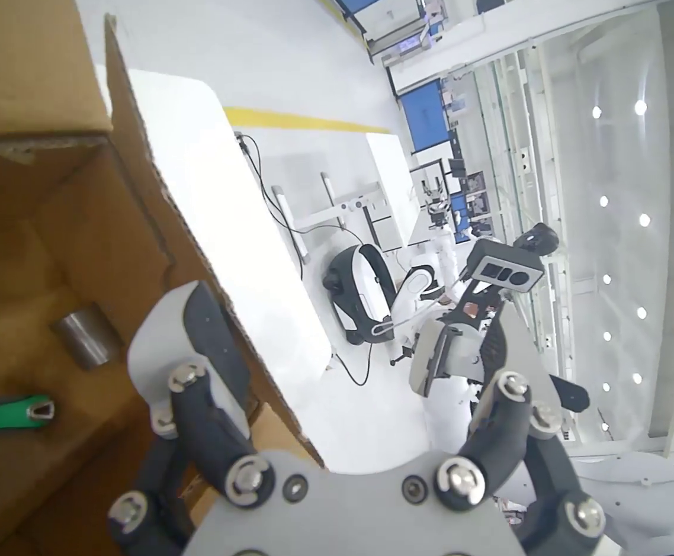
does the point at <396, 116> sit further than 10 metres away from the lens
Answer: no
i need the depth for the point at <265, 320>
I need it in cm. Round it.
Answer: The camera is 50 centimetres from the point at <265, 320>.
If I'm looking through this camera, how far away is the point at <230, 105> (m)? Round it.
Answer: 1.54 metres.
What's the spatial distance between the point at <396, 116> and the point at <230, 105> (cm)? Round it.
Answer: Looks like 532 centimetres.
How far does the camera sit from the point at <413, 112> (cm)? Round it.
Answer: The depth is 653 centimetres.
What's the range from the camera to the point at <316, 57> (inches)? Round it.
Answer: It's about 108 inches away.
